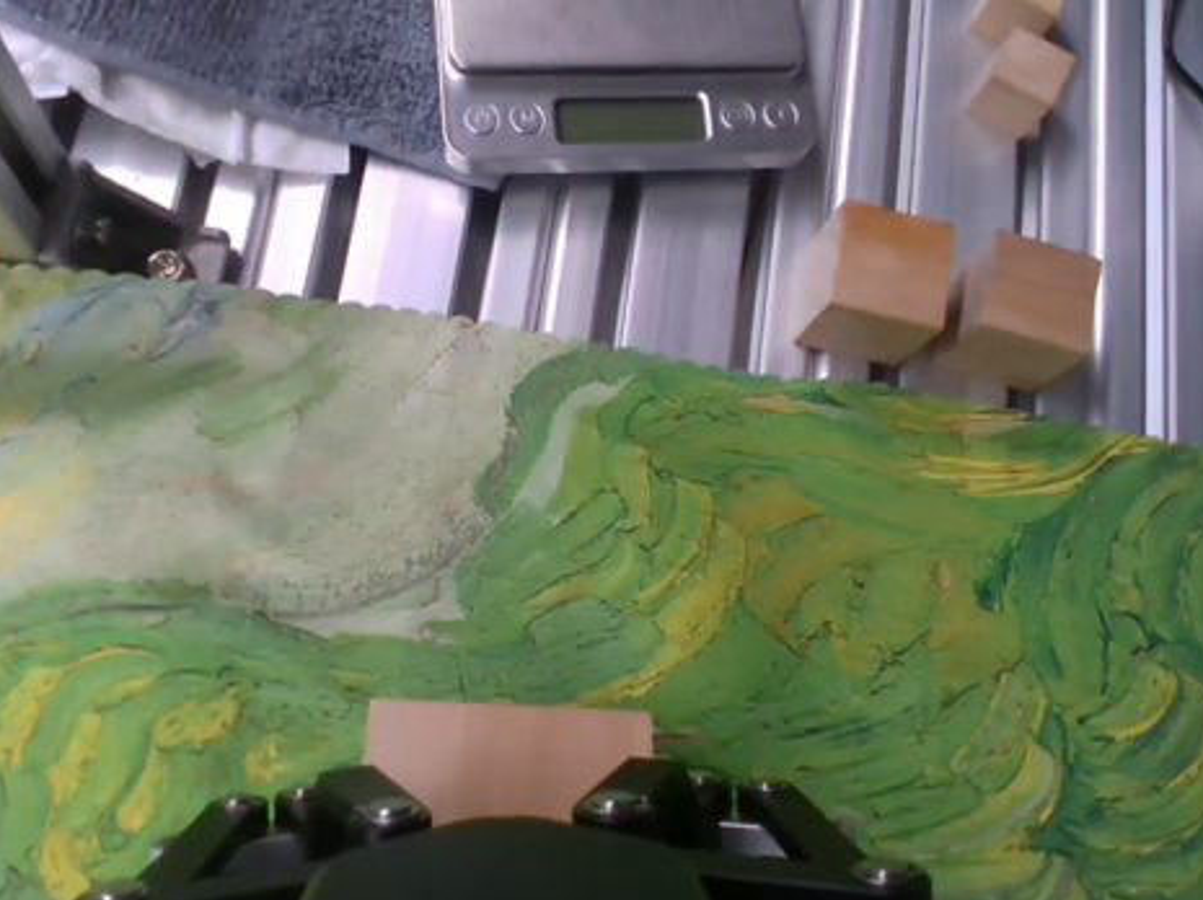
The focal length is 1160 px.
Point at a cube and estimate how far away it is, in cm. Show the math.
Pixel: (1028, 73)
Edges: (988, 68), (1054, 104)
Apparent size = √((1054 - 988)² + (104 - 68)²) = 75 px
Real size ≈ 2.1 cm
Depth = focal length · real size / apparent size = 1160 · 2.1 / 75 = 32.5 cm
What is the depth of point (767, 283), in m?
0.339
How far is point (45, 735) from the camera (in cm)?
28.3
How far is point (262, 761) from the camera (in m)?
0.286
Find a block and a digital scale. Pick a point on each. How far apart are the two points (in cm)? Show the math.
Block: at (873, 267), depth ≈ 30.9 cm
Digital scale: at (593, 86), depth ≈ 32.8 cm
Difference across the image ≈ 9.0 cm
Depth difference = 32.8 - 30.9 = 1.9 cm
Straight-line distance = √(difference across the image² + depth difference²) = √(9.0² + 1.9²) = 9.2 cm
